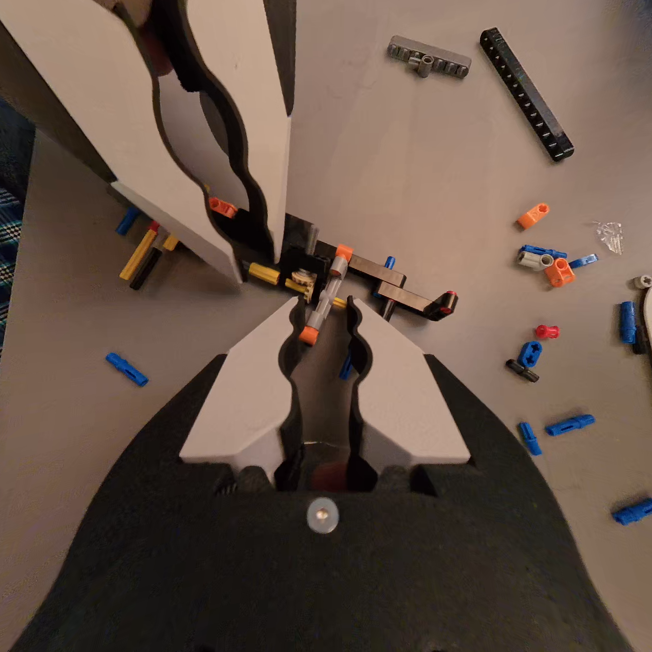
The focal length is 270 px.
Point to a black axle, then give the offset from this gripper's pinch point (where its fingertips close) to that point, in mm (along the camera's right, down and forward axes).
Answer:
(145, 269), offset (-100, -16, -2)

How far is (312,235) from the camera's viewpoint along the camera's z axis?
138 millimetres

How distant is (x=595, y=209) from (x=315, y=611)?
0.790ft

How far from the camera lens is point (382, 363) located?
0.296 feet

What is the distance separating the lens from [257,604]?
4.0cm

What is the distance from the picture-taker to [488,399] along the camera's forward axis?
5.86 inches

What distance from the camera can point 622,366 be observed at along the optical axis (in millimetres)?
153

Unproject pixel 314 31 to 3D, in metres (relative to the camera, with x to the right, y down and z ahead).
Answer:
(-0.008, -0.202, 0.188)

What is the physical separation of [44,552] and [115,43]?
207 millimetres

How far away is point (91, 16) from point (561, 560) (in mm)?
155

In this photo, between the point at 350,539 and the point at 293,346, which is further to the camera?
the point at 293,346

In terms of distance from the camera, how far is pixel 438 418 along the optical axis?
0.072 m

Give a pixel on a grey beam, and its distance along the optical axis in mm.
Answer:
(428, 60), 178 mm

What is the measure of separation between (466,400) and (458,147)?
17.3 centimetres

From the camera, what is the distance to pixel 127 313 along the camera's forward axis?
15.2 cm

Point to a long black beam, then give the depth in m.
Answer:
(525, 91), 0.175 m

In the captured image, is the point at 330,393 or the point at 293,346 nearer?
the point at 293,346

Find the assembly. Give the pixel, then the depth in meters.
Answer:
[307, 268], 0.143 meters

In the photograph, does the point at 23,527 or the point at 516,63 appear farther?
the point at 516,63

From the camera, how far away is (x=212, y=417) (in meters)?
0.071

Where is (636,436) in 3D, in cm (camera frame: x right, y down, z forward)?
(16.7, 5.9, 14.7)
